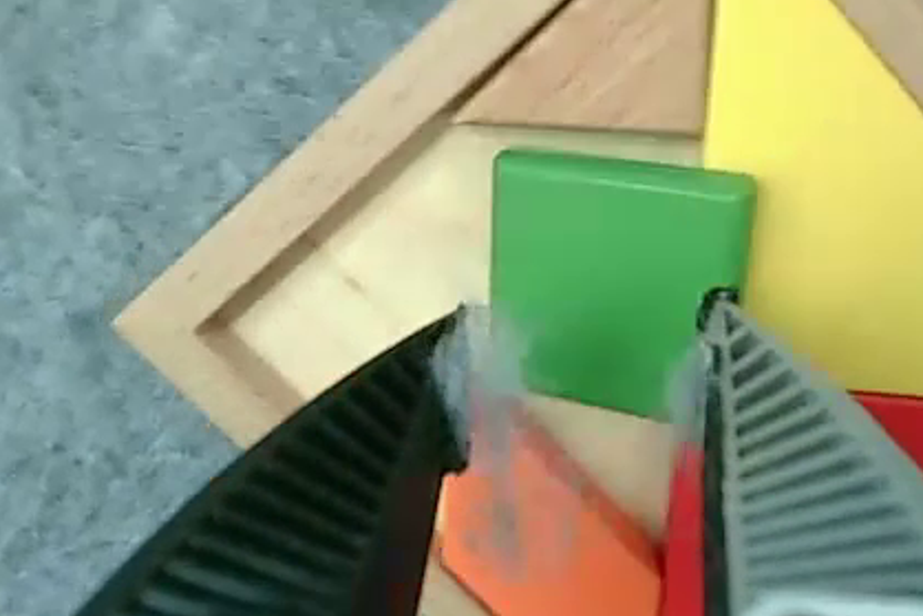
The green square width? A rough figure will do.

3 cm

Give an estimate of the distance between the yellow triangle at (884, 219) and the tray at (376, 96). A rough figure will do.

7 cm

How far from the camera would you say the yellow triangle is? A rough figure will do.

14 cm

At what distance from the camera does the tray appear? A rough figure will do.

14 cm

